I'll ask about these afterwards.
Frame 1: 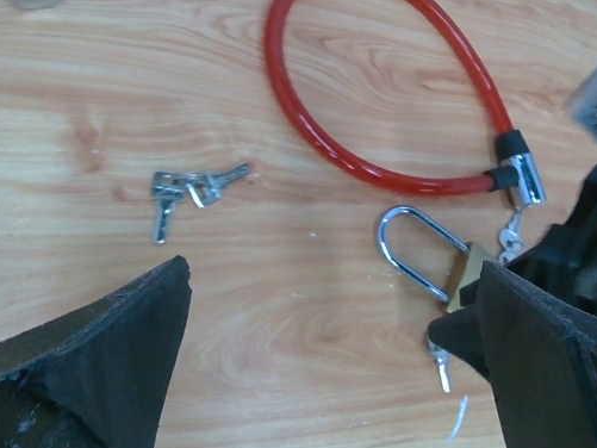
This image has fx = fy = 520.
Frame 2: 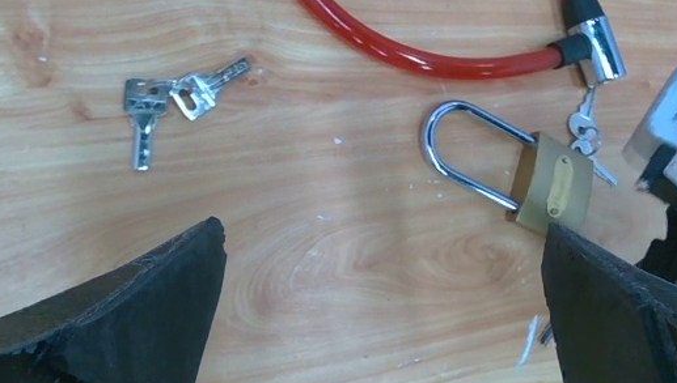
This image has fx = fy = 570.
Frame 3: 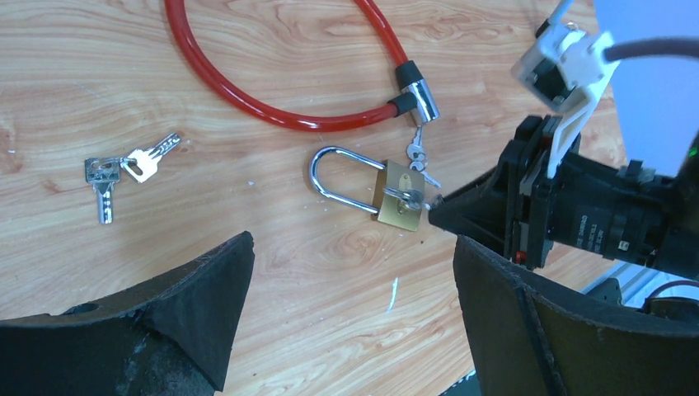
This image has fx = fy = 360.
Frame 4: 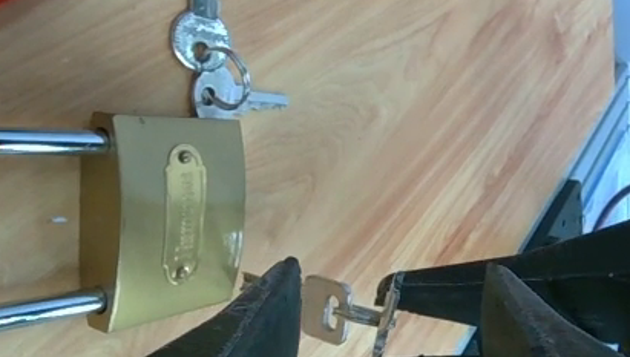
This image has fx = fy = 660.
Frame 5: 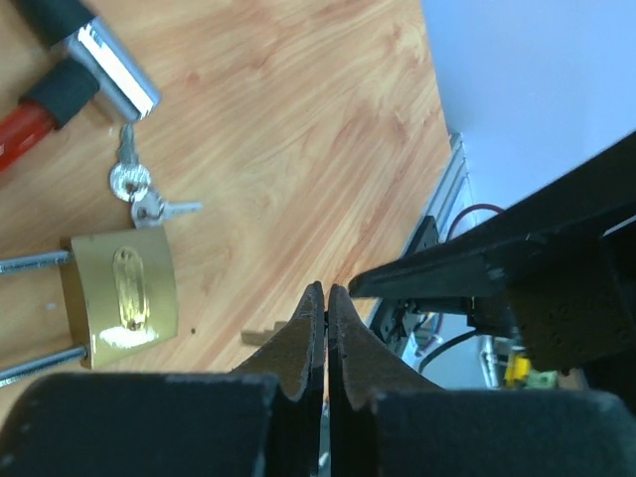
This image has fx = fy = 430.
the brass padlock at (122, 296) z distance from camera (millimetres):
190
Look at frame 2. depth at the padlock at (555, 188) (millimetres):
318
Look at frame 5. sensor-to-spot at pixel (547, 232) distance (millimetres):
134
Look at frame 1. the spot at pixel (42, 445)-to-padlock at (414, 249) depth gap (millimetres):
279
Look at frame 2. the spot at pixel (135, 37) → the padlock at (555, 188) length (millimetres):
234
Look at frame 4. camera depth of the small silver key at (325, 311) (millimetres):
191
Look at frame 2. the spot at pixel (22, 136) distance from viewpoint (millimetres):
241
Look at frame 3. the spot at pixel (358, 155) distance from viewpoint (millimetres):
309
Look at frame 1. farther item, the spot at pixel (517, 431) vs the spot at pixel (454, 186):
spot at pixel (454, 186)
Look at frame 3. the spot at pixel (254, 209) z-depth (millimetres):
267
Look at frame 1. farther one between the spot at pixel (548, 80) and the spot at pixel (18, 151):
spot at pixel (548, 80)
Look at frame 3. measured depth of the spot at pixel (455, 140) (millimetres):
389
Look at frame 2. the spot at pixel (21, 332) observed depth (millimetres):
81
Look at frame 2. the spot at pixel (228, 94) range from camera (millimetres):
272
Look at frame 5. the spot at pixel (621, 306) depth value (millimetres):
137
